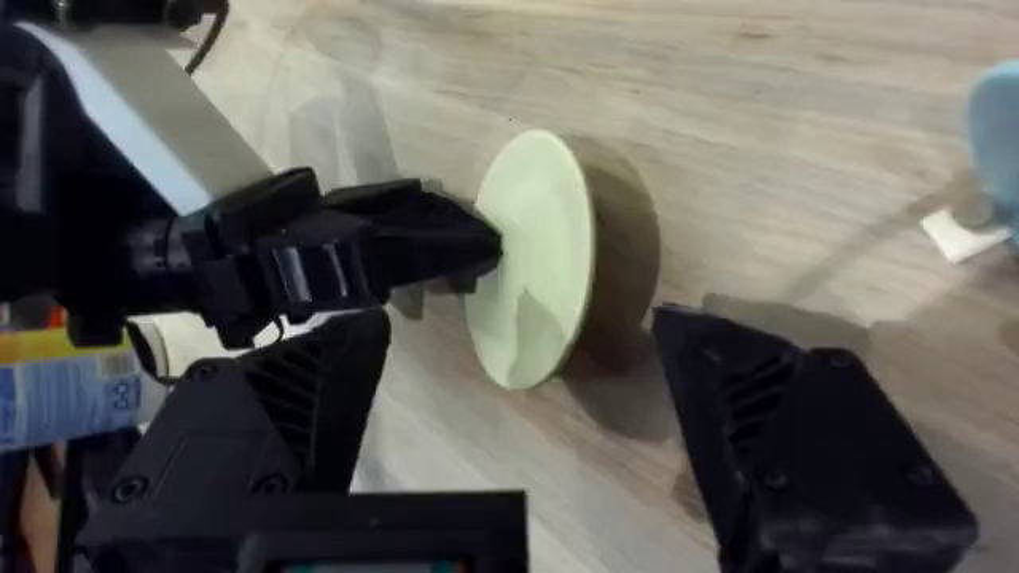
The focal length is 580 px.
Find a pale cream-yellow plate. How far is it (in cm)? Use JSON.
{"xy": [529, 301], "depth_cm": 25.5}
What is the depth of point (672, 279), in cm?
24.0
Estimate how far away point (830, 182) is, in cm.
20.1
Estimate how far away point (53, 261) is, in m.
0.270
